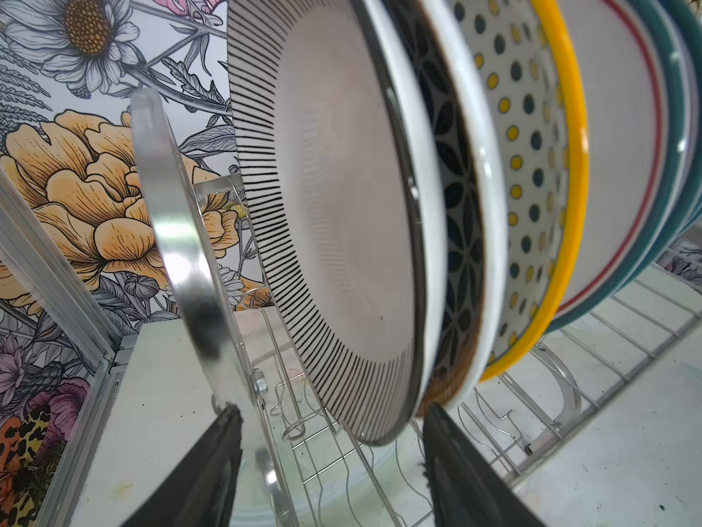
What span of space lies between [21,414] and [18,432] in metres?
0.019

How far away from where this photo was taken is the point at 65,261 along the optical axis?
41.2 centimetres

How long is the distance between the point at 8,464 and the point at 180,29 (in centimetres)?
51.3

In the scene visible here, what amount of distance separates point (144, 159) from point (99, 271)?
481 mm

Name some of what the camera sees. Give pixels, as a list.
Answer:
- black-striped plate (333, 205)

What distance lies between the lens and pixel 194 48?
1.011 feet

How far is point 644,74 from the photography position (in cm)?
11.3

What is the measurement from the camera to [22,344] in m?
0.366

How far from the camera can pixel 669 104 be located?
4.35 inches

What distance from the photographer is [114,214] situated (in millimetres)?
392

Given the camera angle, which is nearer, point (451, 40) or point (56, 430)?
point (451, 40)

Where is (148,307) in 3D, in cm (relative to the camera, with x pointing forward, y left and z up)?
(50.7, 36.1, -7.3)

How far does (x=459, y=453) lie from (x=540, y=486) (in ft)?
1.432

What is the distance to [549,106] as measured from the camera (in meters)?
0.077

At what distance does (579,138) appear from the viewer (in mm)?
76

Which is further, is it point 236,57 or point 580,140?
point 236,57

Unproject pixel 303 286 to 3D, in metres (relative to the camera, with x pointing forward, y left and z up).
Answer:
(0.220, 0.036, -0.015)

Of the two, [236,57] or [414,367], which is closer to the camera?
[414,367]
